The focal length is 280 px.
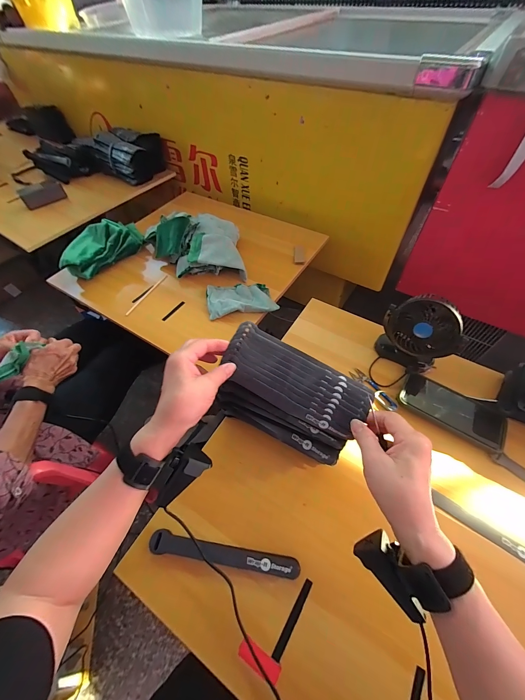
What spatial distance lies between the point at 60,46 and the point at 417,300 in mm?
1815

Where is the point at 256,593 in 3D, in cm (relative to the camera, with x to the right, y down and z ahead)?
(-0.8, 30.9, 35.4)

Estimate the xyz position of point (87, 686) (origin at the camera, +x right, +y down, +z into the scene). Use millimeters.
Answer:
(-431, 828, 685)

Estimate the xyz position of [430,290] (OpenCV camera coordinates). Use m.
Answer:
(0.540, -0.193, 0.896)

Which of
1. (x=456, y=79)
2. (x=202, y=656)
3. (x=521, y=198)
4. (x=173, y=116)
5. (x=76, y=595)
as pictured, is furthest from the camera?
(x=173, y=116)

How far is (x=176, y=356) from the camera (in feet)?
1.076

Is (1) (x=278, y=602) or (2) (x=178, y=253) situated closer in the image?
(1) (x=278, y=602)

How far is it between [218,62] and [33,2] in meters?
0.868

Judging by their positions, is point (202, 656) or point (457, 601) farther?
point (202, 656)

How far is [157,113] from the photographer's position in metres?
1.005

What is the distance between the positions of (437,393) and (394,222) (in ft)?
2.169

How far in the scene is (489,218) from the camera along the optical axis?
2.321 ft

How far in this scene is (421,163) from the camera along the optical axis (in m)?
0.686

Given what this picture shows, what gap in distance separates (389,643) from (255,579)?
0.172 m

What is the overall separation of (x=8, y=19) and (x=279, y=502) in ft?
6.308

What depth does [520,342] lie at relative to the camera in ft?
2.857

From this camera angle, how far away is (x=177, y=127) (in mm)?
995

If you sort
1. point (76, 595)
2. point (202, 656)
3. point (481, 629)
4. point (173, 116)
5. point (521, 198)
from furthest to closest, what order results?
1. point (173, 116)
2. point (521, 198)
3. point (202, 656)
4. point (76, 595)
5. point (481, 629)

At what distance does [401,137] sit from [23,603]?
3.321ft

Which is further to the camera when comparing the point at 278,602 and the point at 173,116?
the point at 173,116

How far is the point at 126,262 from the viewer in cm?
84.1

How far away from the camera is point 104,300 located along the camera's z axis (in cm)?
81.0

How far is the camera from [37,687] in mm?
632
